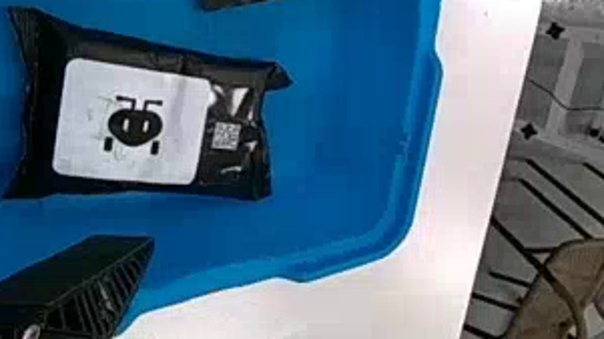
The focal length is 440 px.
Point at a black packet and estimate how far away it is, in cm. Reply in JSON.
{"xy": [141, 119], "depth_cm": 21.2}
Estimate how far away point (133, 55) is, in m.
0.203
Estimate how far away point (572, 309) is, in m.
1.124
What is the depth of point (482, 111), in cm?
38.5
